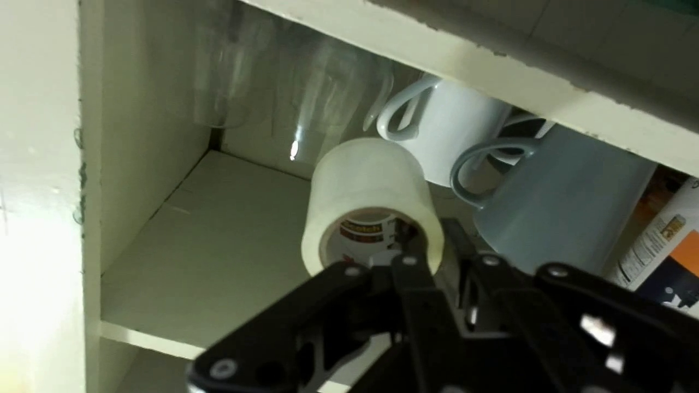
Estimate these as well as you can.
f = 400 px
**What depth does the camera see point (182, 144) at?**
Around 44.6cm.

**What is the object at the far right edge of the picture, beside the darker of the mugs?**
A white container with an orange and dark label

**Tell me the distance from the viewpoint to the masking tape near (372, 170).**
Around 16.5cm.

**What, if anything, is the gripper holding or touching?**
The gripper appears to be holding a roll of clear or whitish tape.

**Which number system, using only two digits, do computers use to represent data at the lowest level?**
Binary

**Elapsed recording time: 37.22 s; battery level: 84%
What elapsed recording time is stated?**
37.22 s

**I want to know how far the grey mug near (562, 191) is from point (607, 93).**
Around 7.2cm.

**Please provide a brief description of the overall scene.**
The photo shows the inside of a white-painted cupboard or shelving unit with chipped paint, seen at a tilt. Mugs, clear glassware and a labelled container stand on a shelf, while a black gripper is in the foreground with a roll of tape.

